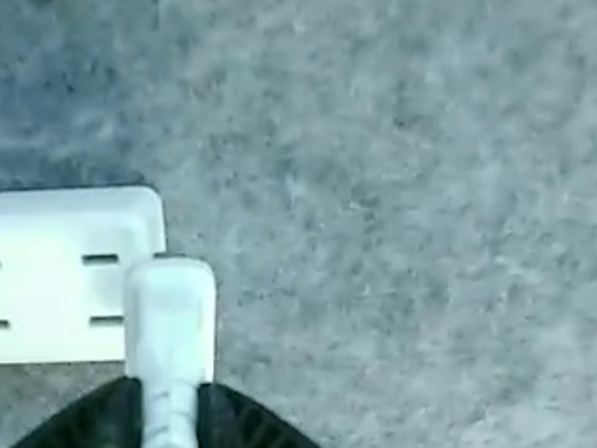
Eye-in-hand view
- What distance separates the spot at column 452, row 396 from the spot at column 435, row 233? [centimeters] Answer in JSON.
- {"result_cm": 3.6}
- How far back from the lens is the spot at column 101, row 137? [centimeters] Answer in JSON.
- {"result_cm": 16.7}
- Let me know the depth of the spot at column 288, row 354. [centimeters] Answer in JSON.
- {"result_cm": 17.9}
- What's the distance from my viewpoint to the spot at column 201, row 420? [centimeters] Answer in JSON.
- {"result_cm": 12.4}
